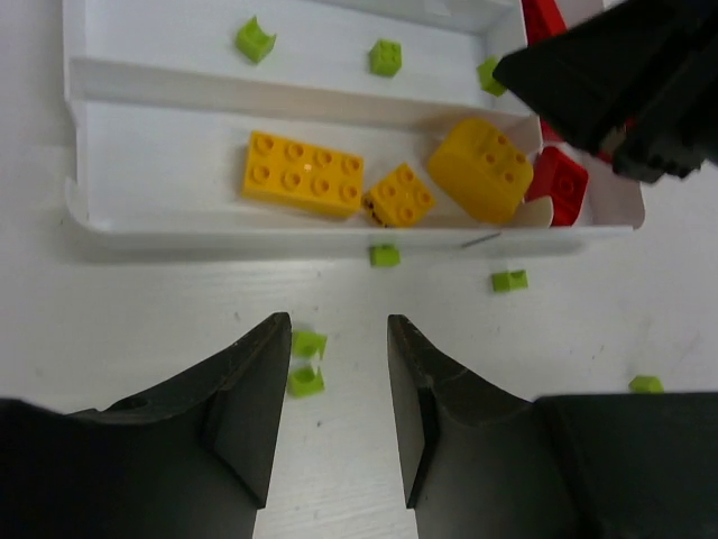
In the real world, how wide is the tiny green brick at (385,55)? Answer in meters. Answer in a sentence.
The width across the tiny green brick at (385,55) works out to 0.019 m.
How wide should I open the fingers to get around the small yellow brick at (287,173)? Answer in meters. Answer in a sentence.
To fit around the small yellow brick at (287,173), the fingers should spread 0.034 m.
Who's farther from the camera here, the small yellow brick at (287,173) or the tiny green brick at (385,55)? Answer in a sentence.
As for the small yellow brick at (287,173) and the tiny green brick at (385,55), the farther away is the tiny green brick.
